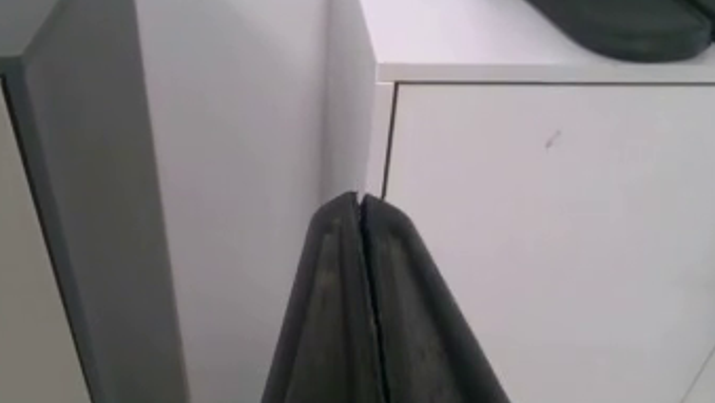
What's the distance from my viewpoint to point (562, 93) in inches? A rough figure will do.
I'd estimate 13 in.

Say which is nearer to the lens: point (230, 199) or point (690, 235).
Point (690, 235) sits closer.

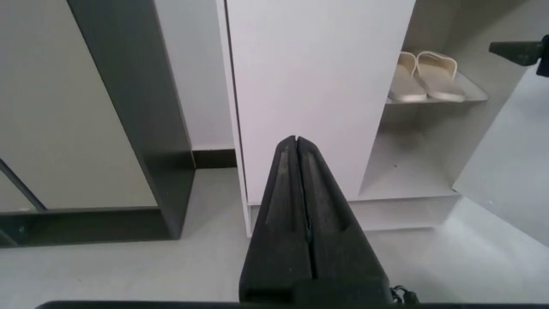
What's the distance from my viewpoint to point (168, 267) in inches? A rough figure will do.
I'd estimate 24 in.

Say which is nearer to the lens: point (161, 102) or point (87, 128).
Point (87, 128) sits closer.

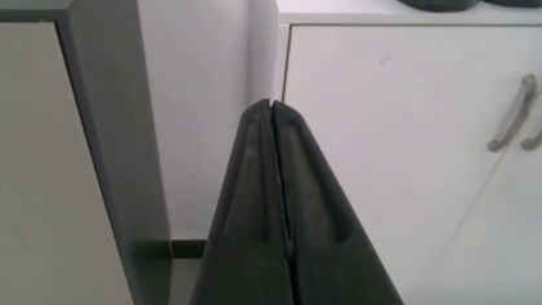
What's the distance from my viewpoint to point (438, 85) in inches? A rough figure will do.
I'd estimate 14 in.

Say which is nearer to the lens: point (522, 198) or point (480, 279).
Point (522, 198) sits closer.

